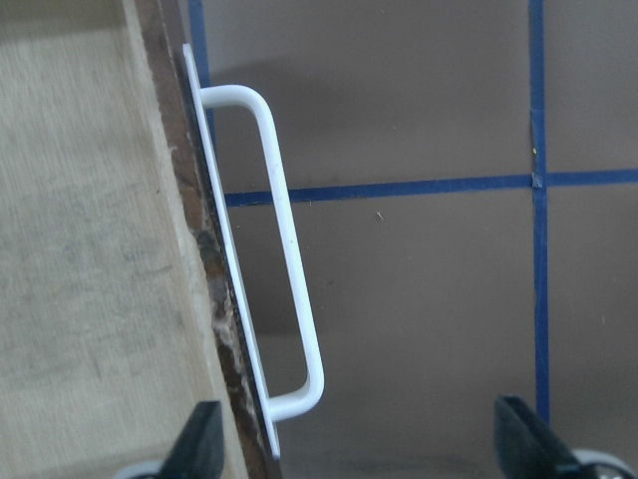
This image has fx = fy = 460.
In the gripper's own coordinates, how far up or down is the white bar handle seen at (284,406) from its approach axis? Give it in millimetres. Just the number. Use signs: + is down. 34
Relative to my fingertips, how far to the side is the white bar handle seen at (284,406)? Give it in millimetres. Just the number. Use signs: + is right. -31
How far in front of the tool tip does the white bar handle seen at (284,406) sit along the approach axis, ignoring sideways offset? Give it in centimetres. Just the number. 7.2
